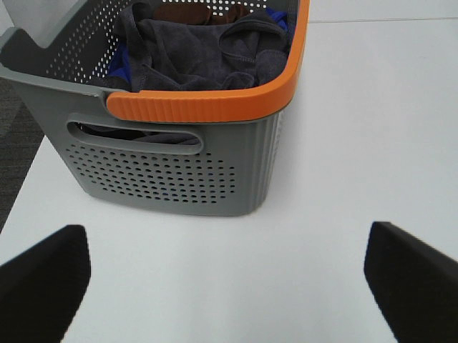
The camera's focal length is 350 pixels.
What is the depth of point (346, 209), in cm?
41.4
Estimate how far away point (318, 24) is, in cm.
68.9
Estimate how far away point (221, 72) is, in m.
0.504
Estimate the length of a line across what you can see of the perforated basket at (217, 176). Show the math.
True span ≈ 21.8 cm
Opposite edges: (28, 107), (284, 107)
Apparent span = 284 - 28 = 256 px
